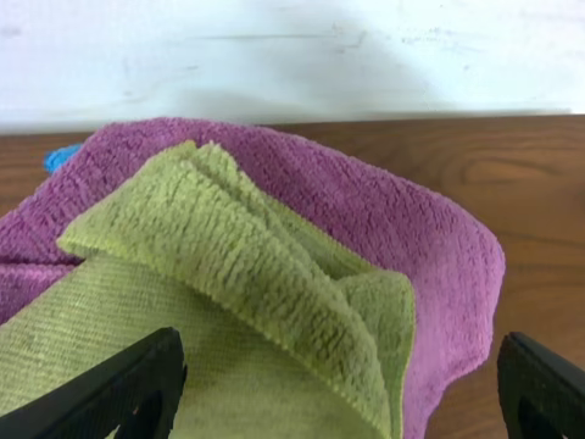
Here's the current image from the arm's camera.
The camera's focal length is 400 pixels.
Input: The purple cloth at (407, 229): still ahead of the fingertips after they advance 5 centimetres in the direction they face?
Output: Yes
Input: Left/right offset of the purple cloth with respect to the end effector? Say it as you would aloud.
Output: Three centimetres right
